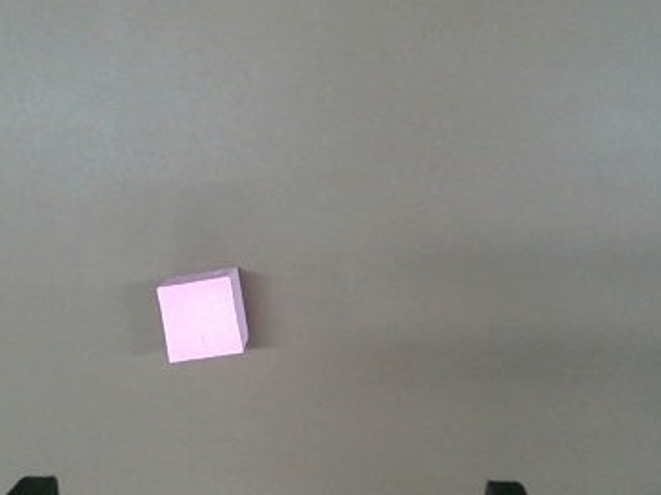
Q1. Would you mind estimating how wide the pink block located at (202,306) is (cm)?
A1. 6.3 centimeters

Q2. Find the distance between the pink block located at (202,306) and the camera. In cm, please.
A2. 57.0 centimeters

